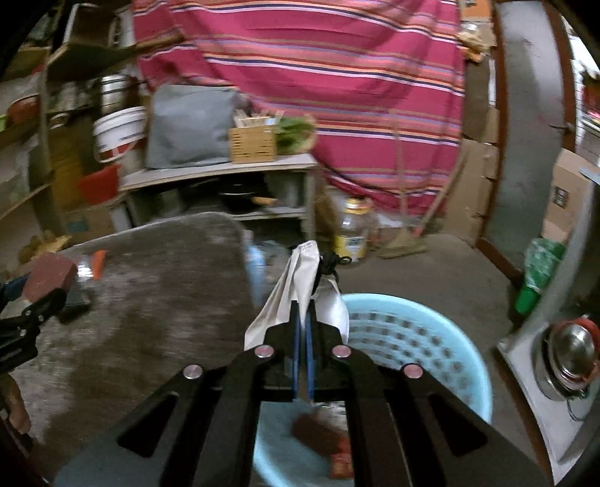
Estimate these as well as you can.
Q: The light blue basket near x=431, y=337 from the white crumpled bag near x=296, y=289, distance? I need it in inches. Round it. Spell it out.
A: Nine inches
Q: In this picture, how far from the camera is the white crumpled bag near x=296, y=289? I need it in inches. Round it. Spell it out.
A: Five inches
Q: Estimate how far from the lens the surface at x=113, y=232 is. I need it in inches. Round it. Spell it out.
A: Twenty-six inches
